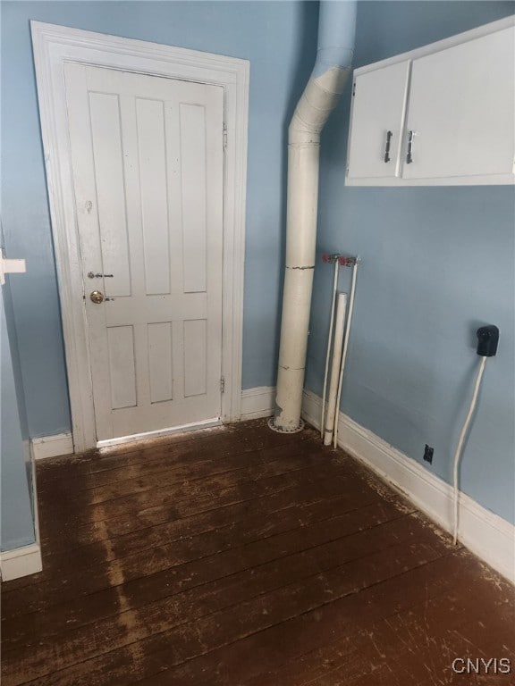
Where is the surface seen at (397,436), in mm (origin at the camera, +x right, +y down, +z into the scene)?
(733, 489, 2344)

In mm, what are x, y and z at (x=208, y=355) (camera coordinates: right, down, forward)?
(-307, 76, 2822)

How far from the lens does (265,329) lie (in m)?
2.97

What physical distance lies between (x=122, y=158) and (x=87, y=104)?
0.90ft

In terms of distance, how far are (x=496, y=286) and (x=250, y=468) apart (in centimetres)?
155

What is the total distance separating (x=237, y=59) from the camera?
94.2 inches

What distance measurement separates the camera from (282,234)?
9.23 ft

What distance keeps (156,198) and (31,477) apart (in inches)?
60.8

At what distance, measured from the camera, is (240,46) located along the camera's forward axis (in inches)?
94.3

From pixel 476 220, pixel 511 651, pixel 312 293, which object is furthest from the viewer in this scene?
pixel 312 293

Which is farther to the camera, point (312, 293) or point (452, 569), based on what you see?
point (312, 293)

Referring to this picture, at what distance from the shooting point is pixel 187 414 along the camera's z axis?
288 cm

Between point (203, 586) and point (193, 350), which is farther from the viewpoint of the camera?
point (193, 350)

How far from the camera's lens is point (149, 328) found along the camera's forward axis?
102 inches

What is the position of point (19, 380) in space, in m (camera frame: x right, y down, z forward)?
(-1.19, 0.19, 2.24)

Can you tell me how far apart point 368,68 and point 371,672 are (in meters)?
2.36

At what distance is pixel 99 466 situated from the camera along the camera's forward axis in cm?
248

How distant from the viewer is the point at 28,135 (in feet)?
6.75

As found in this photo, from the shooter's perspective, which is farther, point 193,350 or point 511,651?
point 193,350

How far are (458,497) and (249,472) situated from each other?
1057 millimetres

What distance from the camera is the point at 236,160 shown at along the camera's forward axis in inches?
99.7

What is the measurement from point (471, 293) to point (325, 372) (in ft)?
3.89

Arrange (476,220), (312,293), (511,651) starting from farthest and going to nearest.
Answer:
(312,293)
(476,220)
(511,651)
